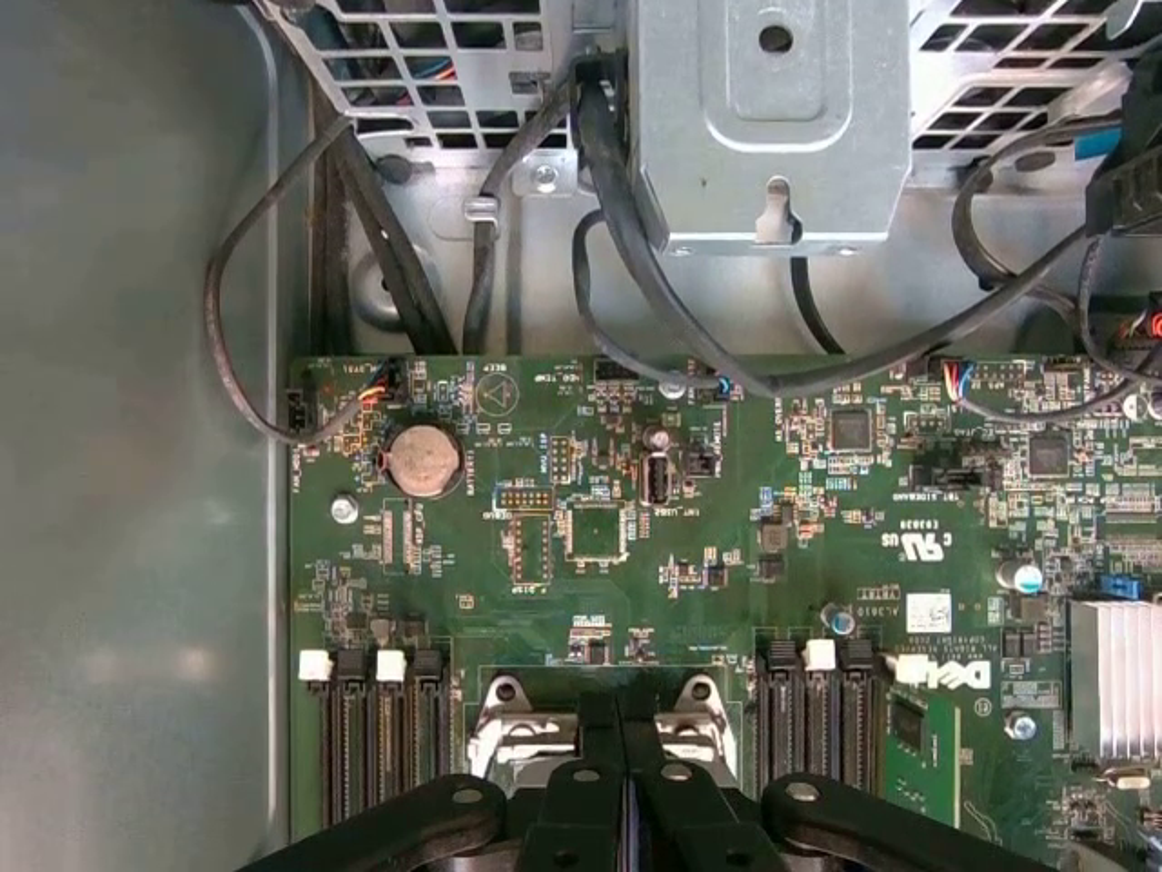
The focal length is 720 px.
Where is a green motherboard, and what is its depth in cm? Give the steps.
Pixel: (567, 525)
Endpoints: (289, 596), (1070, 613)
Size in pixels = sqrt((1070 - 289)^2 + (613 - 596)^2) = 781 px
Actual size ≈ 22.6 cm
Distance = focal length * actual size / size in pixels = 720 * 22.6 / 781 = 20.8 cm
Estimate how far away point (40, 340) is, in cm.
11.7
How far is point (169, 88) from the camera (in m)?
0.15
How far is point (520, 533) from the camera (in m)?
0.21
